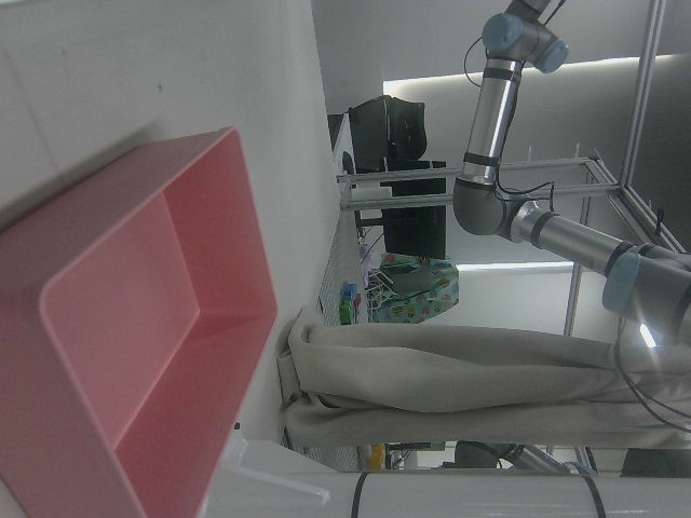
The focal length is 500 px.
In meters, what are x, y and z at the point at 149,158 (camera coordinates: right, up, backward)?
(-0.180, 0.089, -0.451)

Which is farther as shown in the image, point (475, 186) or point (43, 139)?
point (475, 186)

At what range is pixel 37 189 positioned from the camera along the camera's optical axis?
1.231ft

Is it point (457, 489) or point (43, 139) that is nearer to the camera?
point (43, 139)

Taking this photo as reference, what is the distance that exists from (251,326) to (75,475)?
299 mm

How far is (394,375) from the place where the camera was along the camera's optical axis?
2.966 feet

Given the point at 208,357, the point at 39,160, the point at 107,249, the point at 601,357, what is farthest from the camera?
the point at 601,357

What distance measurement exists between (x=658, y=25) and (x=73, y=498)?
156.4 cm

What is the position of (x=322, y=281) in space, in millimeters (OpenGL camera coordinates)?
(-71, -68, -1375)

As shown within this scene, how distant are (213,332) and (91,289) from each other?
184 millimetres

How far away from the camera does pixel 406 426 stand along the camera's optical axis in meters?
0.913

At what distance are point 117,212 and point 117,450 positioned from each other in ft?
0.809

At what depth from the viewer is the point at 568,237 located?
111.1 cm

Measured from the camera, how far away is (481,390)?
2.971 feet

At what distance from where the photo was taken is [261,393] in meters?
0.843

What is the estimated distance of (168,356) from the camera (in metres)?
0.552

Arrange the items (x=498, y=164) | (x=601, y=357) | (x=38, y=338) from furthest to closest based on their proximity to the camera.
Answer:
(x=498, y=164) > (x=601, y=357) > (x=38, y=338)

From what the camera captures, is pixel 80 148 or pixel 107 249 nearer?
pixel 80 148

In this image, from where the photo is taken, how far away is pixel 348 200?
69.58 inches

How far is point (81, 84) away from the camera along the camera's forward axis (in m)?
0.429

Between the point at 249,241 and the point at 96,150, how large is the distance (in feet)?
0.605

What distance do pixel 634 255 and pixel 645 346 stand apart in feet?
0.661

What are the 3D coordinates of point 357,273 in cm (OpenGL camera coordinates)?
(4.1, -7.0, -205.0)
